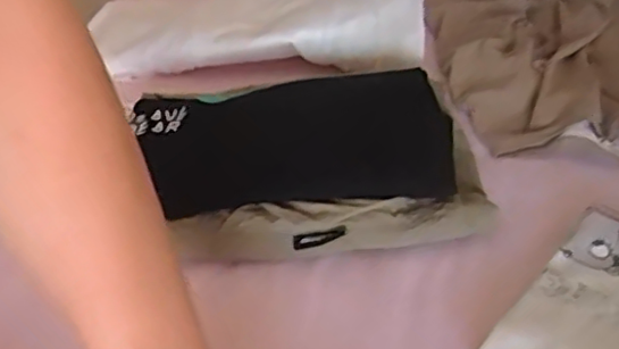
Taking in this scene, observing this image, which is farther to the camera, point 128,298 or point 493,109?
point 493,109

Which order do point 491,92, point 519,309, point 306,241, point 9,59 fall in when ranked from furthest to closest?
point 491,92, point 306,241, point 519,309, point 9,59

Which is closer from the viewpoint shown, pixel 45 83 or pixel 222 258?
pixel 45 83

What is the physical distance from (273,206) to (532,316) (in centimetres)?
18.4

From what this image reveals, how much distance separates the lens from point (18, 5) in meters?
0.267

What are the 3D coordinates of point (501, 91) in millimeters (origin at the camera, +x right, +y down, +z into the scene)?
(169, -73, 628)

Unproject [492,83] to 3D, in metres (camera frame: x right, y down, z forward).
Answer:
(0.163, -0.081, 0.633)

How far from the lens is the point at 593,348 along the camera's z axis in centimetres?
41.3

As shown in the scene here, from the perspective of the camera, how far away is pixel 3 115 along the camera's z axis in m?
0.278

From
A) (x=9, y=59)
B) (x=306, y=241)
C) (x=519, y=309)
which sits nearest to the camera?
(x=9, y=59)

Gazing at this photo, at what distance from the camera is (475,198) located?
20.20 inches

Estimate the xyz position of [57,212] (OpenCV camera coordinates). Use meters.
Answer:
(-0.101, 0.015, 0.293)

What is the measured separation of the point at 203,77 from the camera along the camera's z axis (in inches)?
26.98

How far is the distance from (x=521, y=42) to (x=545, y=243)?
0.292 metres

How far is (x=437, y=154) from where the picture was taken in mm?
524

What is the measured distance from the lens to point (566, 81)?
616 mm

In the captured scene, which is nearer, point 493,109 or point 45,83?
point 45,83

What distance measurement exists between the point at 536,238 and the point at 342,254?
0.441 feet

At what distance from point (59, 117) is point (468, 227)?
0.979 feet

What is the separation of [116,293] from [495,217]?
0.913ft

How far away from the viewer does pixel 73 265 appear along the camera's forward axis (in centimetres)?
30.2

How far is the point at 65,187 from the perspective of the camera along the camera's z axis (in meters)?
0.289

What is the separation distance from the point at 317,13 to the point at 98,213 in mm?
429
